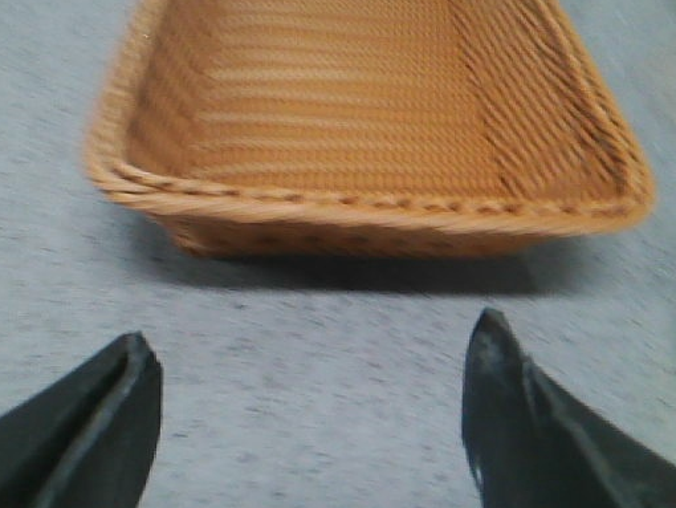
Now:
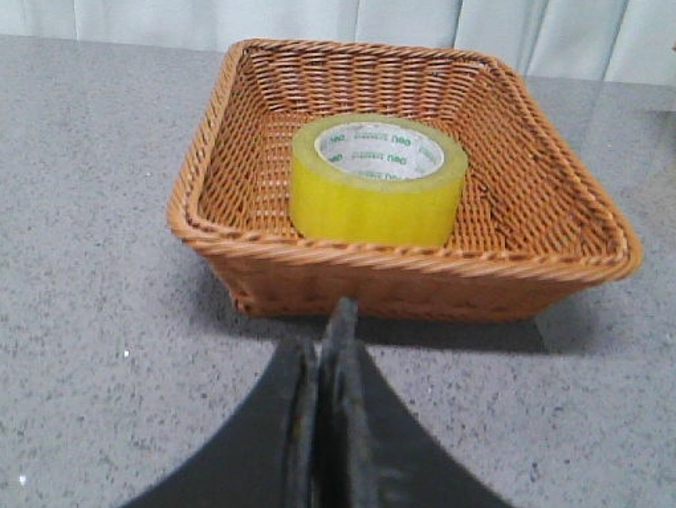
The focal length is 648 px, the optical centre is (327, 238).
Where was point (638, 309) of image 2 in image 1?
[633, 236]
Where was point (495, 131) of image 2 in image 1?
[494, 9]
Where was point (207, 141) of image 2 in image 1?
[136, 37]
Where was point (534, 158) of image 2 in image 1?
[539, 52]
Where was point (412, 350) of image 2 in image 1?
[379, 296]
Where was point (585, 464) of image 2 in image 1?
hidden
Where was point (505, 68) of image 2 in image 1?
out of view
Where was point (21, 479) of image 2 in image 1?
out of view
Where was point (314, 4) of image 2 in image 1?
out of view
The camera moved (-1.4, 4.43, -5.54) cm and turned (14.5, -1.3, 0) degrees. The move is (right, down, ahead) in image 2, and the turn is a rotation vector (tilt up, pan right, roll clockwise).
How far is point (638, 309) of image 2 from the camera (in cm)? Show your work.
In image 1: (633, 236)
Lens distortion: small
Corrected for the turn = (633, 236) rotated by (-14.5, 1.3, 0) degrees = (661, 404)
Parallax in y = 404 - 309 = 95 px
Pixels from centre = 404 - 238 = 166 px
Depth = (focal length * move down - pixels from centre * move ahead) / parallax = (648 * 4.43 - 166 * (-5.54)) / 95 = (2870.64 - (-919.64)) / 95 = 3790.28 / 95 = 39.9 cm
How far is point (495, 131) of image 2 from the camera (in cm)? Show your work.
In image 1: (494, 9)
Lens distortion: small
Corrected for the turn = (494, 9) rotated by (-14.5, 1.3, 0) degrees = (500, 181)
Parallax in y = 181 - 131 = 50 px
Pixels from centre = 181 - 238 = -57 px
Depth = (focal length * move down - pixels from centre * move ahead) / parallax = (648 * 4.43 - (-57) * (-5.54)) / 50 = (2870.64 - 315.78) / 50 = 2554.86 / 50 = 51.1 cm
